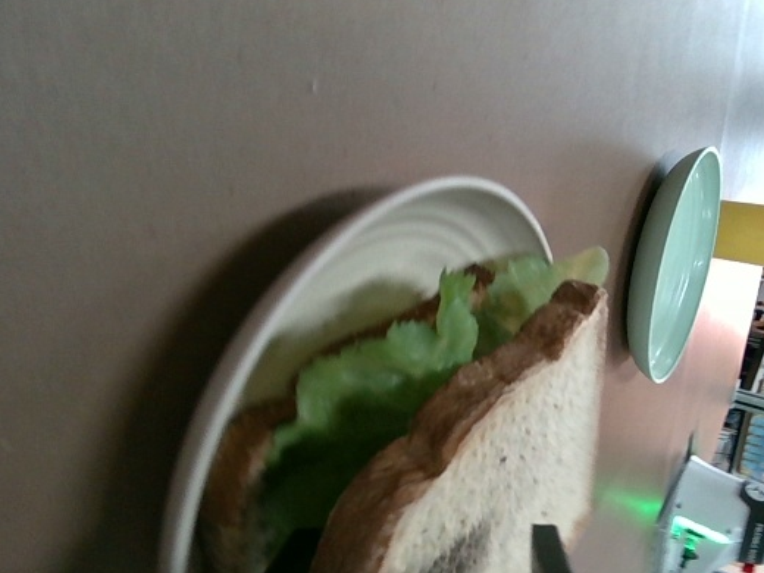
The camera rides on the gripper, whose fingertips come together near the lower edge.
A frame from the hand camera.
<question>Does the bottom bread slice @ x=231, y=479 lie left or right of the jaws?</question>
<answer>Left.</answer>
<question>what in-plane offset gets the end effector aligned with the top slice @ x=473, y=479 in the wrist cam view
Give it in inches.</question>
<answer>Right by 0.5 inches; up by 1.1 inches.</answer>
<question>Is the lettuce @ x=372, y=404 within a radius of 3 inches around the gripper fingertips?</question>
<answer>Yep.</answer>
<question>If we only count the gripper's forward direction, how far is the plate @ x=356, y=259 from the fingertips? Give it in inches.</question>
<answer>Approximately 0.6 inches.</answer>
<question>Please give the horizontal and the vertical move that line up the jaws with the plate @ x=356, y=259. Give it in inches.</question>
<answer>Left by 0.9 inches; up by 3.4 inches.</answer>
